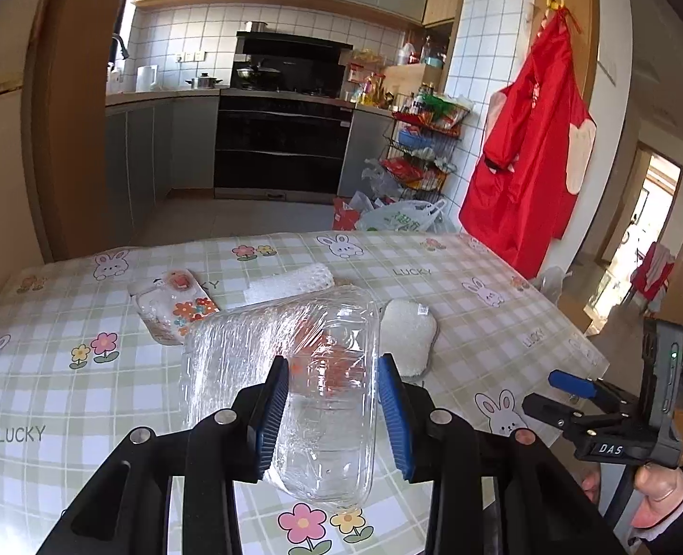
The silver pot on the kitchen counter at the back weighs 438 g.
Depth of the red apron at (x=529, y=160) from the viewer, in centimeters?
The camera is 72.3cm from the red apron at (x=529, y=160).
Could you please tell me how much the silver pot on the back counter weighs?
The silver pot weighs 438 g.
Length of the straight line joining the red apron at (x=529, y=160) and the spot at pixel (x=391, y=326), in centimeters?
74.7cm
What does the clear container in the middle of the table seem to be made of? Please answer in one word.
Plastic
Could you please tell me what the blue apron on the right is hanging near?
The apron is actually red, and it hangs near the white tiled wall.
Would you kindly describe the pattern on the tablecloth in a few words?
Checks with rabbits and flowers
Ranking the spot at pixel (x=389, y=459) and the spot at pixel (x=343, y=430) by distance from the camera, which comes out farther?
The more distant is the spot at pixel (x=389, y=459).
